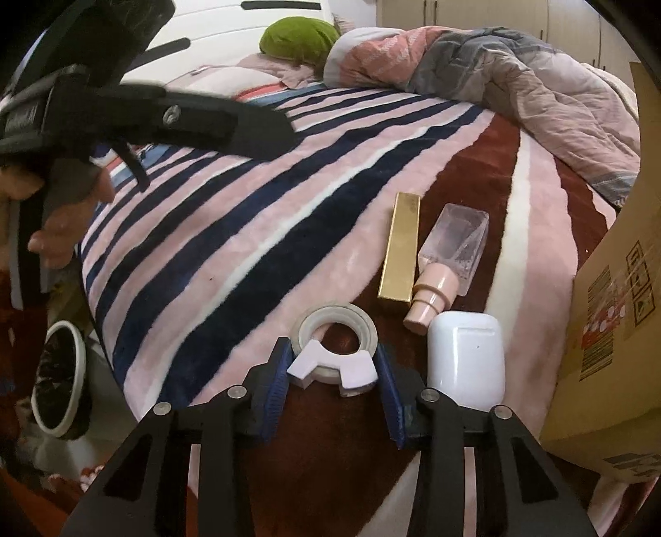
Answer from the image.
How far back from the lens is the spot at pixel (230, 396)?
0.074 metres.
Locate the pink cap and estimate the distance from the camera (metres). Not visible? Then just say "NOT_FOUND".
(438, 283), 0.126 metres
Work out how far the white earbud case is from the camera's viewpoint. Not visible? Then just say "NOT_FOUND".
0.100 metres.
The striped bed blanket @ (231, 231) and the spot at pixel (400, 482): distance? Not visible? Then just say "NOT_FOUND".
0.199 metres.
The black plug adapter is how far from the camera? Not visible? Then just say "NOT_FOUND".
NOT_FOUND
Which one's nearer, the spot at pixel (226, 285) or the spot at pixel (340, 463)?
The spot at pixel (340, 463).
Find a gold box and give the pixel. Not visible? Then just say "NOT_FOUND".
(400, 247)
